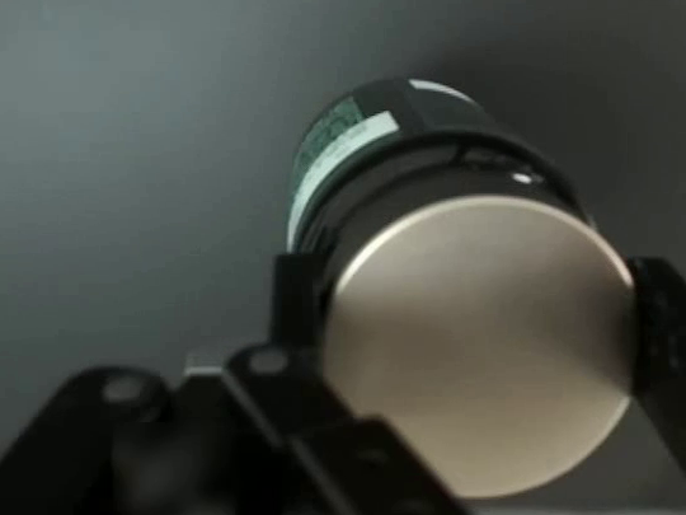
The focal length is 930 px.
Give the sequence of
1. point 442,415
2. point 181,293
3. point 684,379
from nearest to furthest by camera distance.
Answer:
point 684,379 < point 442,415 < point 181,293

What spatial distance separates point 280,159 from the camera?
1.126 feet

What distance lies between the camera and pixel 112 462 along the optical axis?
0.103m

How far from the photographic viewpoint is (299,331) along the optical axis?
0.440ft

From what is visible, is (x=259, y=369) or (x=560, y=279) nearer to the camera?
(x=259, y=369)

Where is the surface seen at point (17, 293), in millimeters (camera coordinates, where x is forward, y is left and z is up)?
(360, 127, -14)

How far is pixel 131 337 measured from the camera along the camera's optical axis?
36.4cm

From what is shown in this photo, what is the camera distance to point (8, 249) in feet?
1.166

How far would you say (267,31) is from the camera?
33.1 centimetres

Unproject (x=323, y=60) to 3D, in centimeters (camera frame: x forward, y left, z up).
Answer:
(33.3, 0.7, 7.1)

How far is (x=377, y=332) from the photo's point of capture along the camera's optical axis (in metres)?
0.158

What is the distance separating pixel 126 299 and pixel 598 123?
189 millimetres

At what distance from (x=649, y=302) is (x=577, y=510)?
24.9 cm

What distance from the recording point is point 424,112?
0.209m

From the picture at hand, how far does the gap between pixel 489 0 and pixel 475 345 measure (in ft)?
0.656

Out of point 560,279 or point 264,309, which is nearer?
point 560,279

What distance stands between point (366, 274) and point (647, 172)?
0.718 feet

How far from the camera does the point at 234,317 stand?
14.21 inches

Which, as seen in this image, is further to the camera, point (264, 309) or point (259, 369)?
point (264, 309)

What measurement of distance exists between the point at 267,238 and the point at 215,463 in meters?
0.239

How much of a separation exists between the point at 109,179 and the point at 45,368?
0.082 meters

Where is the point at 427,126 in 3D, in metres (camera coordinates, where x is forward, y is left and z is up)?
(0.194, -0.017, 0.027)

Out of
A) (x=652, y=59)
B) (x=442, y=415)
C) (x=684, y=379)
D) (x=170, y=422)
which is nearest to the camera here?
(x=170, y=422)
